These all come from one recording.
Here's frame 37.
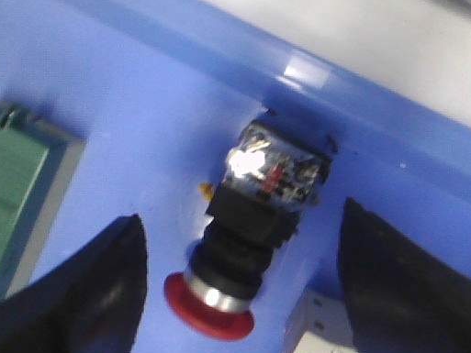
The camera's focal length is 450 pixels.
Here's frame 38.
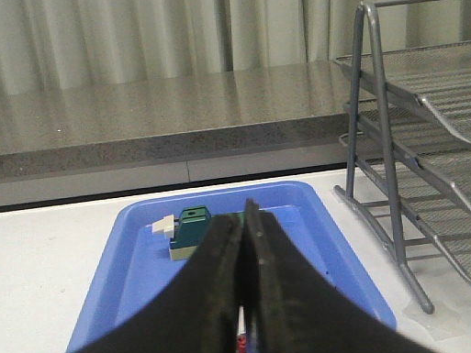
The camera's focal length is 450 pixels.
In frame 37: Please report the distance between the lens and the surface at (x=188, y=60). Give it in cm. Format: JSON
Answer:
{"answer_cm": 18.5}
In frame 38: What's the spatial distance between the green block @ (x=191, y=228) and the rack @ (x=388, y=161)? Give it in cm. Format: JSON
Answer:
{"answer_cm": 22.9}
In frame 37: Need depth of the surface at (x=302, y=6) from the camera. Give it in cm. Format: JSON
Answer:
{"answer_cm": 18.7}
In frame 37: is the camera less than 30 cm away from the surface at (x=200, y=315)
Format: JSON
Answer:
{"answer": true}
